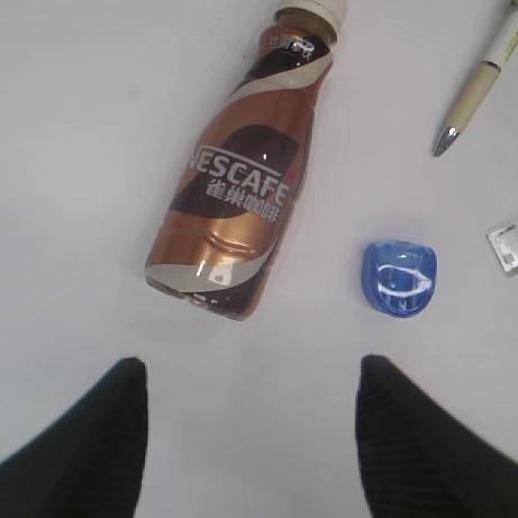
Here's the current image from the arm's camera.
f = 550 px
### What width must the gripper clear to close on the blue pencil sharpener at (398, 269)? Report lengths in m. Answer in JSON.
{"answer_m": 0.037}

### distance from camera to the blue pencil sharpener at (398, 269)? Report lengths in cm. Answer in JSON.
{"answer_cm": 29.2}

